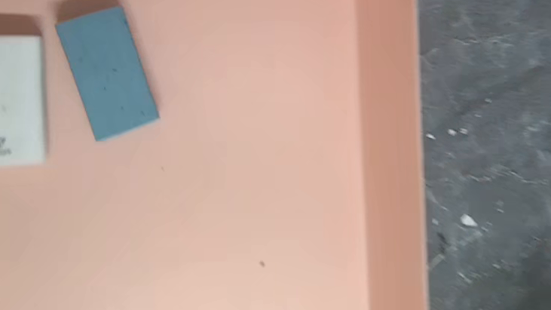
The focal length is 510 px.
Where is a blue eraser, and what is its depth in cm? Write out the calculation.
Position in the image: (99, 49)
Edges: (76, 83), (139, 61)
Size in pixels = √((139 - 76)² + (83 - 61)²) = 67 px
Physical size ≈ 2.4 cm
Depth = focal length · physical size / size in pixels = 510 · 2.4 / 67 = 18.3 cm
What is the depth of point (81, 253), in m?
0.196
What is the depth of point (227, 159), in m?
0.216
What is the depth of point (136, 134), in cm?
20.3
